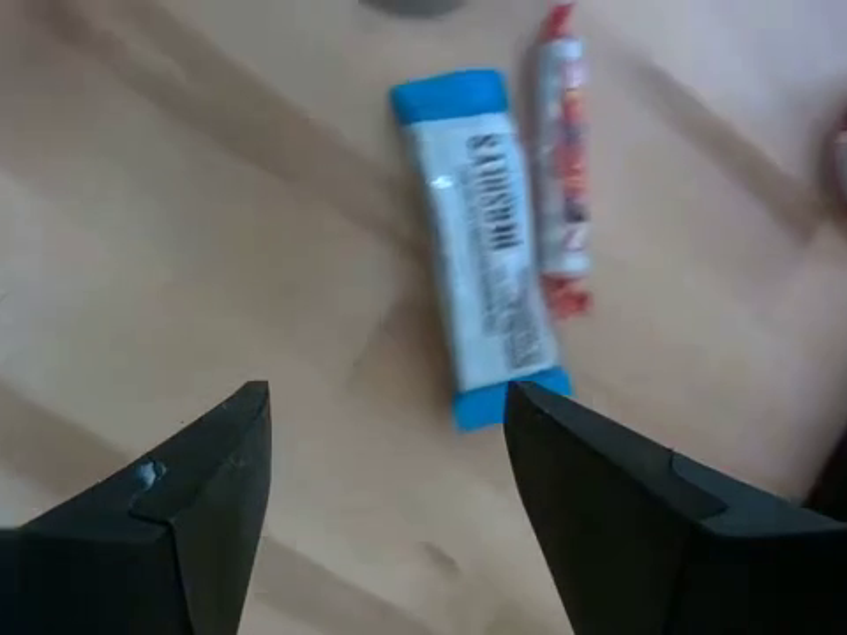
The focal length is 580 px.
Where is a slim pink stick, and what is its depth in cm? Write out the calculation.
Pixel: (562, 159)
Edges: (532, 161), (587, 160)
Size in the image = sqrt((587 - 532)^2 + (161 - 160)^2) = 55 px
True size ≈ 1.5 cm
Distance from the camera = focal length * true size / size in the image = 580 * 1.5 / 55 = 15.8 cm
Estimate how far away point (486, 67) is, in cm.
16.3
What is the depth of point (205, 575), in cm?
6.7
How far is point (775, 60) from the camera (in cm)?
17.7
